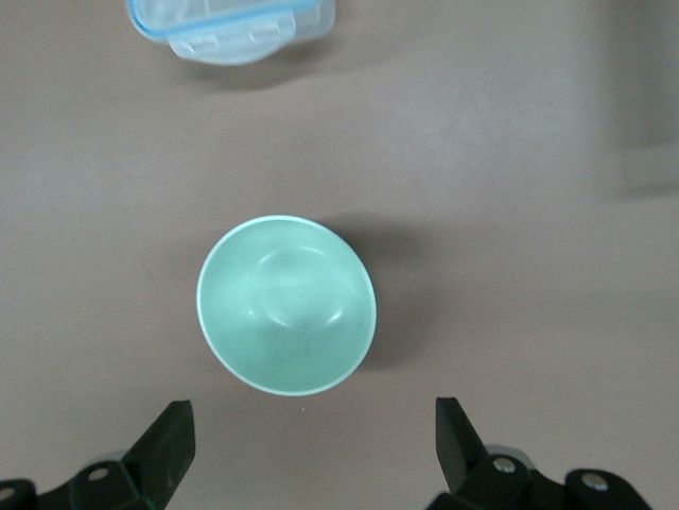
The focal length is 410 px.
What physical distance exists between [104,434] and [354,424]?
25.7cm

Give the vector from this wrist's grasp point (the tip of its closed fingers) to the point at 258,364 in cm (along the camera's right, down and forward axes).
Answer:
(-5.5, 2.5, 15.7)

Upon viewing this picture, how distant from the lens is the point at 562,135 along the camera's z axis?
29.0cm

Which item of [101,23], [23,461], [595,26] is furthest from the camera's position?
[23,461]

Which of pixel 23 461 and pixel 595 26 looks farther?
pixel 23 461

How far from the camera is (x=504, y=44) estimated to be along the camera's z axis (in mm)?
286

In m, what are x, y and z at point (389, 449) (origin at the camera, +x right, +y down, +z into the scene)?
(0.042, 0.169, 0.358)

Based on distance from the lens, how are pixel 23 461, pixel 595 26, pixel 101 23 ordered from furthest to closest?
pixel 23 461
pixel 101 23
pixel 595 26

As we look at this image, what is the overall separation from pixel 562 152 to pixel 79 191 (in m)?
0.40

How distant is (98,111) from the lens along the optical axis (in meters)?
0.35

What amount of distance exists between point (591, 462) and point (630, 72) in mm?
296

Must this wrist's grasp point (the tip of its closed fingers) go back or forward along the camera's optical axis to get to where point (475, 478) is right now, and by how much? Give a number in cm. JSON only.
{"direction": "back", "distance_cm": 6.5}

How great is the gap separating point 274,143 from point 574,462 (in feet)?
1.16

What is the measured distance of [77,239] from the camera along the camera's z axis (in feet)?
1.24

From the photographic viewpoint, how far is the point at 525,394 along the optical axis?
330 millimetres

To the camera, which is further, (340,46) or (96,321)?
(96,321)

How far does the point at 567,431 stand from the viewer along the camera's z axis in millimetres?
328

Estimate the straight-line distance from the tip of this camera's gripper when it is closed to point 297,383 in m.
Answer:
0.15

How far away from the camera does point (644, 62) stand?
0.897 ft

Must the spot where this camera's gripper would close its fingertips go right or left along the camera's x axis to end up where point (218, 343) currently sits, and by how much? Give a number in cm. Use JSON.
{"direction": "left", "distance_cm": 8.4}

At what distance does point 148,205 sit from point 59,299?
0.14 meters

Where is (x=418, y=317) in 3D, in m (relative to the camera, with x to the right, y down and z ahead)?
(0.062, 0.049, 0.335)

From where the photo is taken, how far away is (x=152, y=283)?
37.3cm

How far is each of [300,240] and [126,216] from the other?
0.17 m

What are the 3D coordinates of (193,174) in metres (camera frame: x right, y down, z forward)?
(-0.126, -0.069, 0.347)

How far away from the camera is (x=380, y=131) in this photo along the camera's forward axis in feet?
1.03
